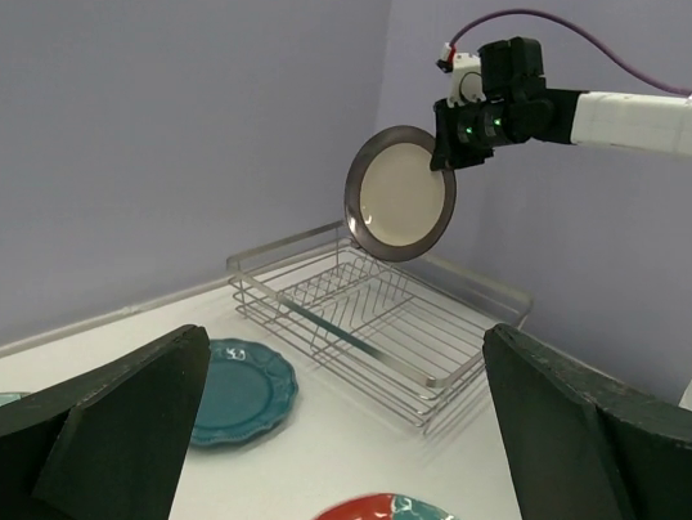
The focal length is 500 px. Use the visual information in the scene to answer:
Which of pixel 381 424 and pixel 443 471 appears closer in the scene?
pixel 443 471

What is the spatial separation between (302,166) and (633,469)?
0.953 m

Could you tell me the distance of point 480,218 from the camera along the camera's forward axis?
95.9cm

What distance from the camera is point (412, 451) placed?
2.015 ft

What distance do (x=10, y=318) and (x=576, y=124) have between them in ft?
2.519

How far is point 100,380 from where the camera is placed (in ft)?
0.326

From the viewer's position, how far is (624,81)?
2.396ft

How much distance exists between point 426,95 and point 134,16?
530 mm

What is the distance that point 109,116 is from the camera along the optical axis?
69.9cm

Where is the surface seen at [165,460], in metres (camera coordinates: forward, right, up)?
(0.119, -0.043, -0.047)

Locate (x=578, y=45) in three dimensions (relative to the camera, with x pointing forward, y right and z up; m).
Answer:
(0.764, 0.357, 0.329)

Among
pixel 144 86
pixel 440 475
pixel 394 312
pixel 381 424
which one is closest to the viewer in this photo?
pixel 440 475

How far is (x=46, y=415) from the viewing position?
0.081m

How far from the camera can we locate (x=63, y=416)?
0.267 ft

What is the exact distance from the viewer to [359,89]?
1.015 meters

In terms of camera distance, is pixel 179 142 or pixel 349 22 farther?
pixel 349 22

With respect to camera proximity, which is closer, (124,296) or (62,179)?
(62,179)

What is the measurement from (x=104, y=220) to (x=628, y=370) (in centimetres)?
86.9

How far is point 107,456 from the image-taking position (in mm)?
93

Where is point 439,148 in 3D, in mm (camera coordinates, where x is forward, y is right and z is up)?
(726, 135, 160)

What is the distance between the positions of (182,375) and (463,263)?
92.5cm

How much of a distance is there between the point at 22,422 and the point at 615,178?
85.3cm

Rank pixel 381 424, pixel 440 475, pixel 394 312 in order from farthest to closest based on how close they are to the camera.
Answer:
pixel 394 312
pixel 381 424
pixel 440 475
